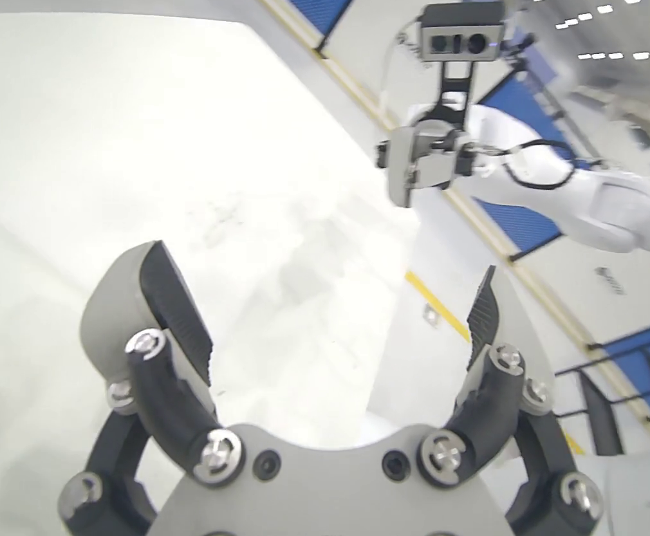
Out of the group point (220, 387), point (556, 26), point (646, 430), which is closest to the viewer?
point (220, 387)

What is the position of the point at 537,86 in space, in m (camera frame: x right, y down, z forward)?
(1.703, -1.455, 2.254)

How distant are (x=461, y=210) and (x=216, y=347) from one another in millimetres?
3224

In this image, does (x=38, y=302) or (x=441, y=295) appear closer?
(x=38, y=302)

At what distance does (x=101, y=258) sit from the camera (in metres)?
0.256

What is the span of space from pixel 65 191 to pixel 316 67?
113.15 inches

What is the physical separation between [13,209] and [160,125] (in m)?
0.182

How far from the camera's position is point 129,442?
79 mm

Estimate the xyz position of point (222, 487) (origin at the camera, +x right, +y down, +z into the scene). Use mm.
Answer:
(-19, 40, 57)

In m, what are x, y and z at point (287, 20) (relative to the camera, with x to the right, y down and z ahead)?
(-0.347, -2.237, 2.626)

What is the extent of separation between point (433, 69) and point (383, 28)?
0.543 metres

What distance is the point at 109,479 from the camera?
0.071m

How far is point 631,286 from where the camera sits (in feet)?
9.288

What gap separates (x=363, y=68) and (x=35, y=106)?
2.999m

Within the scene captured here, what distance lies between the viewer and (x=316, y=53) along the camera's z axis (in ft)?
8.942

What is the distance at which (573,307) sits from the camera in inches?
126.36

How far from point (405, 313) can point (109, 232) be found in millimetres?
1615

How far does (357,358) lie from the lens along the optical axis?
1.293 feet

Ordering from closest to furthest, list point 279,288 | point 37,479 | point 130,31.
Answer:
1. point 37,479
2. point 279,288
3. point 130,31

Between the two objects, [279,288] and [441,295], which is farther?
[441,295]

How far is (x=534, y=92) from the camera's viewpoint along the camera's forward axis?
7.478 ft

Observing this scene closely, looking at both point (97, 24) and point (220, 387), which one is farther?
point (97, 24)

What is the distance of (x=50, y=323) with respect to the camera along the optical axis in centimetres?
21.6
